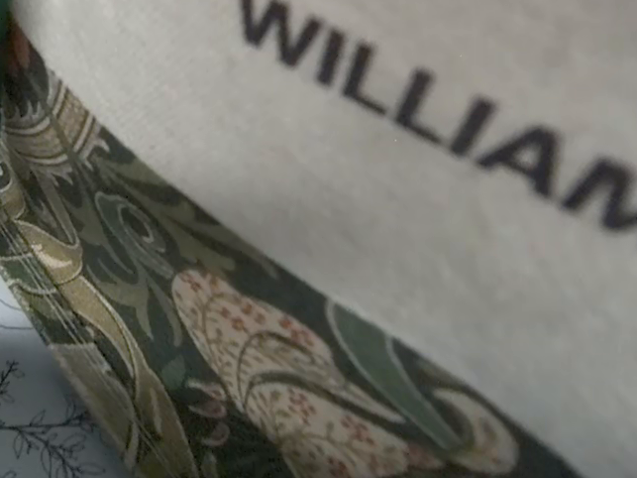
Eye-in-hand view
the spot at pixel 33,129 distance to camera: 120 millimeters
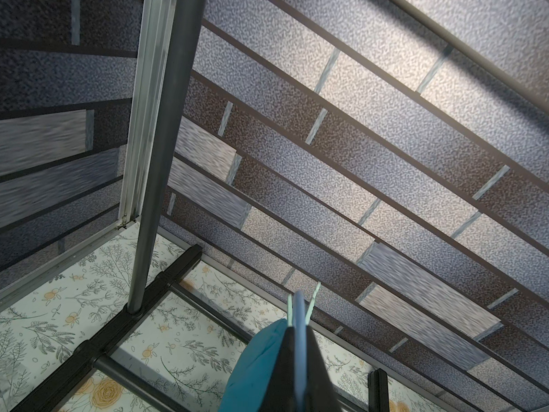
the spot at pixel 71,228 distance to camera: 538 millimeters
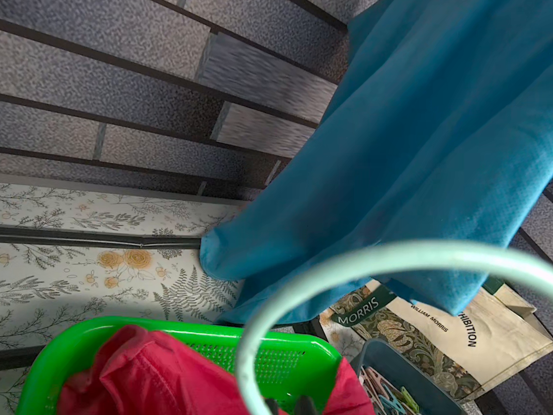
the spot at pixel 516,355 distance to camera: 557 millimeters
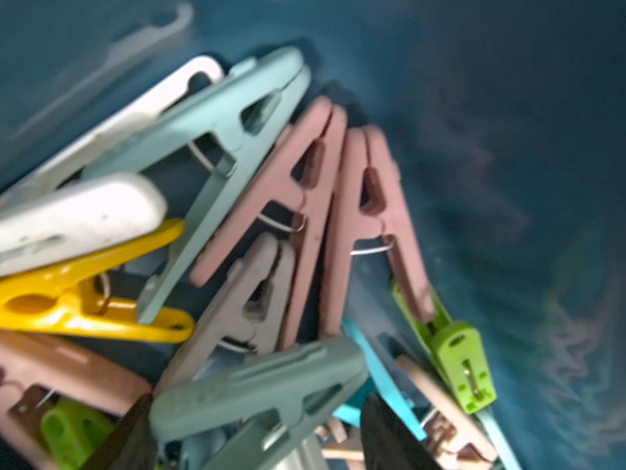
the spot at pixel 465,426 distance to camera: 130 millimeters
